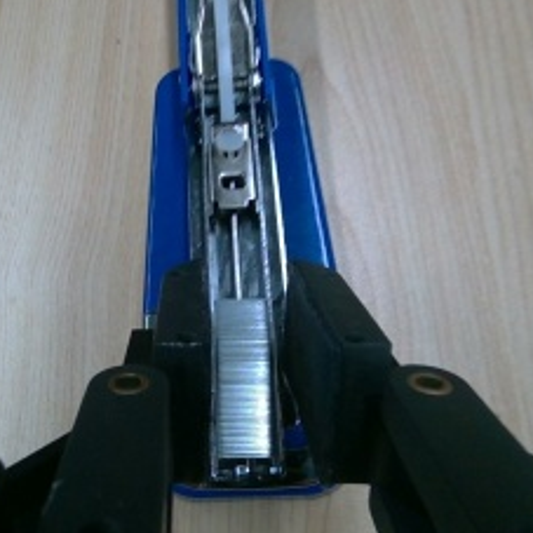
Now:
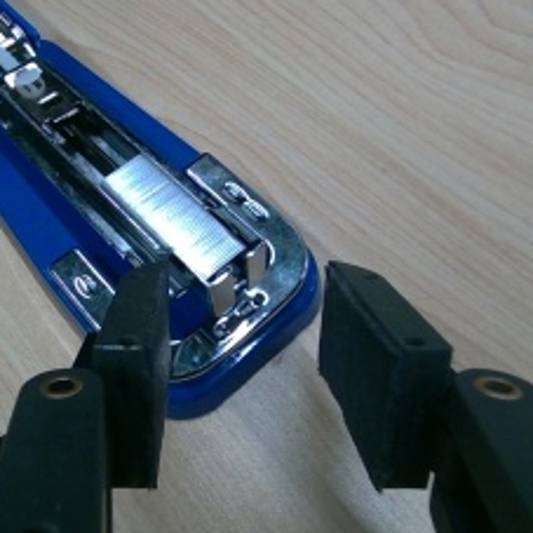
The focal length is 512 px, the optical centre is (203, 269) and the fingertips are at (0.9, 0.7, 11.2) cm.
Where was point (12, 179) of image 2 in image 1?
[175, 197]
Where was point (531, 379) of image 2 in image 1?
out of view
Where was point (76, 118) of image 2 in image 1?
[240, 210]
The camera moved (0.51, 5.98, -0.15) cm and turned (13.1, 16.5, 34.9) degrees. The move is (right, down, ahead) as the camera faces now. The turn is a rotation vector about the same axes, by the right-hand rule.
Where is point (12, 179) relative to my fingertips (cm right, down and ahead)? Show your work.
In image 1: (175, 197)
Lens distortion: small
Without the rotation = (175, 197) rotated by (-13.1, -16.5, -34.9) degrees = (26, 384)
Disparity in y = 384 − 179 = 205 px
Pixels from centre = 384 − 269 = 115 px
Depth = (focal length × move down − pixels from centre × move ahead) / disparity = (512 × 5.98 − 115 × (-0.15)) / 205 = (3061.76 − (-17.25)) / 205 = 3079.01 / 205 = 15.0 cm
Right of the camera = (x − centre x) × depth / focal length = (12 − 203) × 15.0 / 512 = -5.6 cm
Down from the camera = (y − centre y) × depth / focal length = (179 − 269) × 15.0 / 512 = -2.6 cm
From the fingertips = (right, down, depth) − fingertips = (-5.6, -2.6, 15.0) − (0.9, 0.7, 11.2) = (-6.5, -3.3, 3.8) cm
Is that point where the fingertips would close? no
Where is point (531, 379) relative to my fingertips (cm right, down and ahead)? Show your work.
In image 1: out of view, so can't triangulate
Depth by eye ≈ 12.1 cm
Right of the camera = (x − centre x) × depth / focal length = (531 − 203) × 12.1 / 512 = 7.8 cm
Down from the camera = (y − centre y) × depth / focal length = (379 − 269) × 12.1 / 512 = 2.6 cm
From the fingertips = (right, down, depth) − fingertips = (7.8, 2.6, 12.1) − (0.9, 0.7, 11.2) = (6.9, 1.9, 0.9) cm
Is that point where the fingertips would close? no
